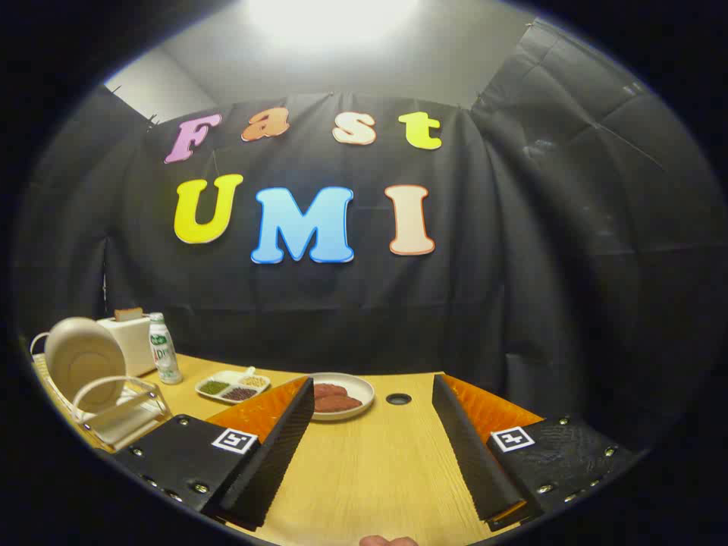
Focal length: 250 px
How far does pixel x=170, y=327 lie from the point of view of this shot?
~71.5 cm
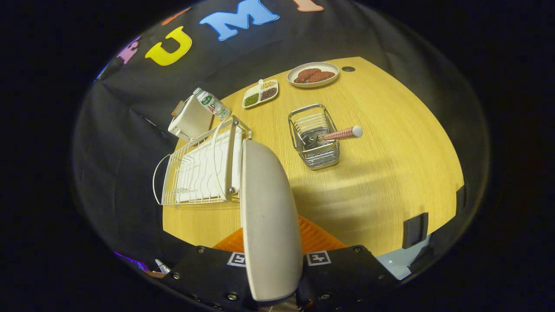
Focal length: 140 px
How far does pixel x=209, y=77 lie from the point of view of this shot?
~58.8 cm
